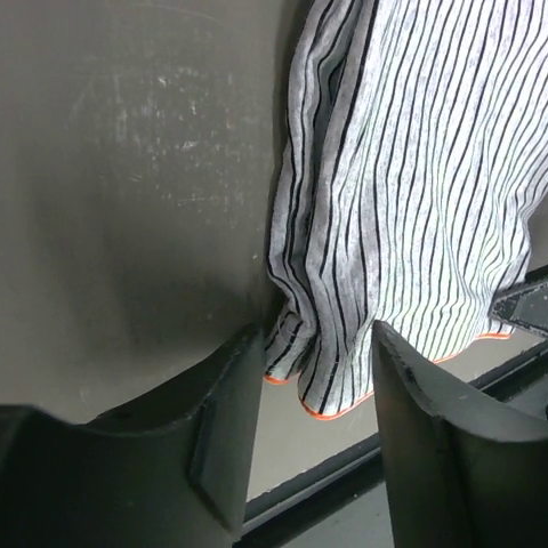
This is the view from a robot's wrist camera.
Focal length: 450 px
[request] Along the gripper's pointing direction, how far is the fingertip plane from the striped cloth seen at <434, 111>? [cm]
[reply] 6.3cm
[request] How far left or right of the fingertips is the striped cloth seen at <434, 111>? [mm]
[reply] Right 41mm
